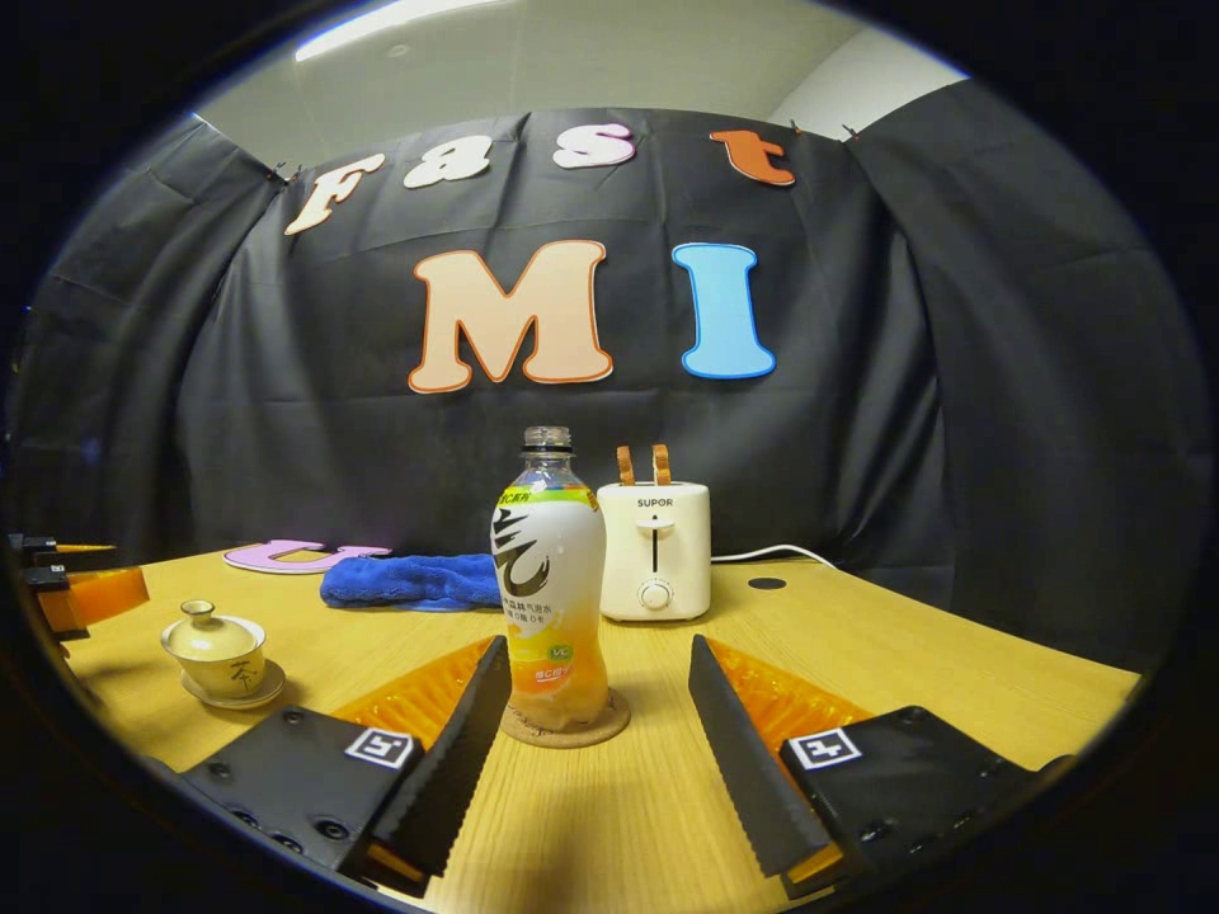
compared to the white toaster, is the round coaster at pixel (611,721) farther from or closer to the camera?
closer
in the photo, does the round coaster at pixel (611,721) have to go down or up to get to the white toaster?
up
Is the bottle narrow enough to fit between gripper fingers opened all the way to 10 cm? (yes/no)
yes
